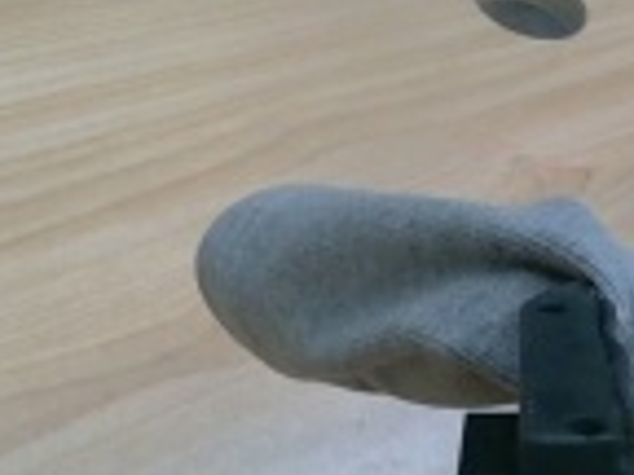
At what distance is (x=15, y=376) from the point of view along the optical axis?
0.262m

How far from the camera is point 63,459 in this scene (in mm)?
247

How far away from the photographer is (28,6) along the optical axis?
35.8cm

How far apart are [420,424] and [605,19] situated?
0.727ft

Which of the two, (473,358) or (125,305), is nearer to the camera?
(473,358)

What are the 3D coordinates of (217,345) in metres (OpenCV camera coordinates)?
(-0.026, 0.030, 0.273)

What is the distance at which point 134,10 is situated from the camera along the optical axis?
363mm

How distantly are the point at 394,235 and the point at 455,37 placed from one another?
10.86 inches

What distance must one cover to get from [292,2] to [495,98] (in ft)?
0.279

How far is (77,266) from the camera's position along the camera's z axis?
0.940ft

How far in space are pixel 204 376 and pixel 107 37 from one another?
0.462ft

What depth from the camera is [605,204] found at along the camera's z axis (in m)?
0.325

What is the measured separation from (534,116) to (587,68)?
0.042 meters

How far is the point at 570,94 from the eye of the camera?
0.364 m

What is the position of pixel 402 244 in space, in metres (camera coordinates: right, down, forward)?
(0.011, 0.001, 0.117)

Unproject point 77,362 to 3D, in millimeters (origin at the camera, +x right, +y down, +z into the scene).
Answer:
(-60, 33, 266)

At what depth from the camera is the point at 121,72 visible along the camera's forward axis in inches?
13.42

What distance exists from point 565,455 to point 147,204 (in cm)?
24.0

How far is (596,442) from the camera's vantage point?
0.247 feet
